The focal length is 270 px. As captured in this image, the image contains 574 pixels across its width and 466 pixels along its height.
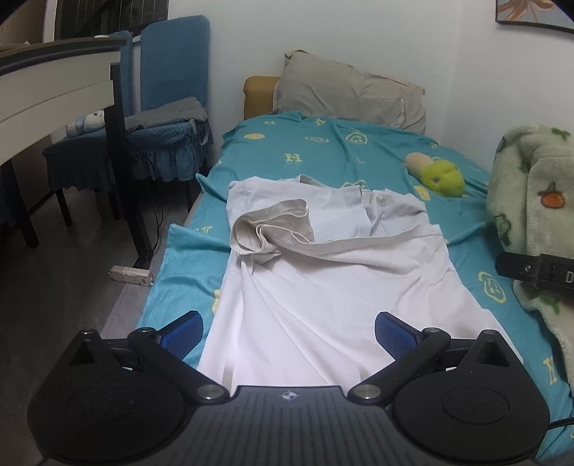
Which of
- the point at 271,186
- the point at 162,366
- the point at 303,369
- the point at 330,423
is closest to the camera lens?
the point at 330,423

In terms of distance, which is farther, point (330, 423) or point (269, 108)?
point (269, 108)

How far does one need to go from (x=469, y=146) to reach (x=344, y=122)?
0.735 m

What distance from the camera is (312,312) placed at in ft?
0.938

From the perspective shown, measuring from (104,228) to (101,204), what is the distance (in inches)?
11.21

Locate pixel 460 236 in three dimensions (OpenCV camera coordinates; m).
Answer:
(0.374, -0.031, 0.504)

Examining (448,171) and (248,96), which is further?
(248,96)

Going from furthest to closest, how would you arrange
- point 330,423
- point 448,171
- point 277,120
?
point 277,120 > point 448,171 > point 330,423

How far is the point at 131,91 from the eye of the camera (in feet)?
3.593

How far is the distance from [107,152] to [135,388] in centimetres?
122.6

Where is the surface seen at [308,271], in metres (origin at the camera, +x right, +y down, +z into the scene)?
(0.022, 0.026, 0.331)

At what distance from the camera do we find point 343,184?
2.093ft

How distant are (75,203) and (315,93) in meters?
1.547

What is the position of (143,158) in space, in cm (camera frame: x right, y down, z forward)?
(-62.2, -38.7, 97.1)

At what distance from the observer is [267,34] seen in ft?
3.312

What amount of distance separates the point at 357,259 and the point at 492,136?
1224 mm

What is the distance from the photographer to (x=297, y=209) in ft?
1.063

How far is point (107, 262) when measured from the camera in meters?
0.966

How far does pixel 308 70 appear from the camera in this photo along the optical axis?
3.360 feet

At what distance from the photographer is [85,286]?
0.853 m

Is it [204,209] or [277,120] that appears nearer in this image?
[204,209]

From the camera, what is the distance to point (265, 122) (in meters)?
1.012

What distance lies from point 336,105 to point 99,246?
1268 millimetres
